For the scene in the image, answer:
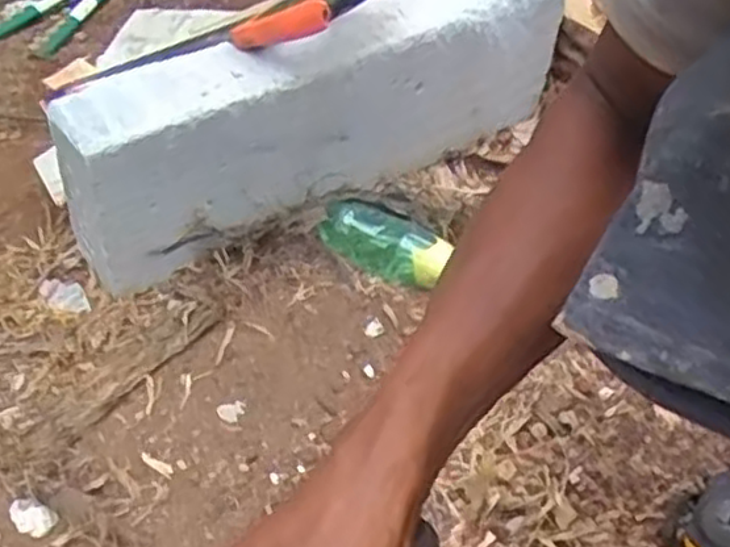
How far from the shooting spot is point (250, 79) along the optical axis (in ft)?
2.576

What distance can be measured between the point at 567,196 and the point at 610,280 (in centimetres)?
11.5

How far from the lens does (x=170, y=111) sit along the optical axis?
74.8 cm

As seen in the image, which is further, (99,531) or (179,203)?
(179,203)

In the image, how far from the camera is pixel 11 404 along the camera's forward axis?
0.748m

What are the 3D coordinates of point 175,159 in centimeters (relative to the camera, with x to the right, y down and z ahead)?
(-17.1, -10.3, 77.1)

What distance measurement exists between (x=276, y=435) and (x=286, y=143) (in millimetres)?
292

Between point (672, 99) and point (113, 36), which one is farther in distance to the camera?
point (113, 36)

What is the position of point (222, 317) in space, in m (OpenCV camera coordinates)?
(-0.136, 0.042, 0.815)

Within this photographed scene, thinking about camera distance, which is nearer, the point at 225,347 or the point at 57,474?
the point at 57,474

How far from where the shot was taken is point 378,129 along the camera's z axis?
0.916 metres

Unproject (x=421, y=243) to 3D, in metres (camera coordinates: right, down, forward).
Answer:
(0.055, -0.029, 0.843)

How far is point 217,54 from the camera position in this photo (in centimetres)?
81.9

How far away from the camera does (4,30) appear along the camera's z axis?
47.99 inches

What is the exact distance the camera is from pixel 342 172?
0.920 m

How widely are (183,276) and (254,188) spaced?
11.2 cm

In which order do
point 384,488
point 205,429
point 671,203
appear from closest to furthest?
1. point 671,203
2. point 384,488
3. point 205,429

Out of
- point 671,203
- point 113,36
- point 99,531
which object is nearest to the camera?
point 671,203

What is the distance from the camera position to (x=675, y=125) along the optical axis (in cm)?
27.0

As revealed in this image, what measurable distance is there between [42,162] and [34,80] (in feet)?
0.986

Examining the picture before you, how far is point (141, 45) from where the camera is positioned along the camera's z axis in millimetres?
1162

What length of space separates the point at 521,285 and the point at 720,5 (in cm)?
12.7

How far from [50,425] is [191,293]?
0.181 meters
